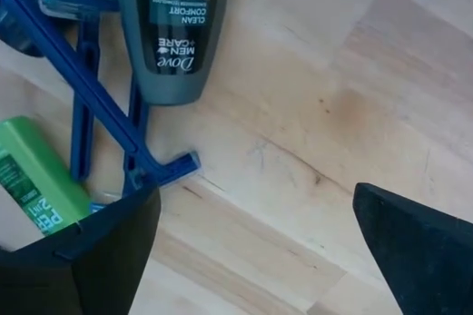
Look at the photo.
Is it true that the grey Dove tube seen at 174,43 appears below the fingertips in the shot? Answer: No.
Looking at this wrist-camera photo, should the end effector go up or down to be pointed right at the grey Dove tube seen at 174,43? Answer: Needs to go up.
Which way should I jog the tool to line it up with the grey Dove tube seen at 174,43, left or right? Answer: Left, that's it.
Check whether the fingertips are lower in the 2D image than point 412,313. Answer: No.
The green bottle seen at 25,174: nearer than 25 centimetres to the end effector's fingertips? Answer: Yes.
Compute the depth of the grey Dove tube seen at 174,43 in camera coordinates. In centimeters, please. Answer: Roughly 12.2 centimetres.
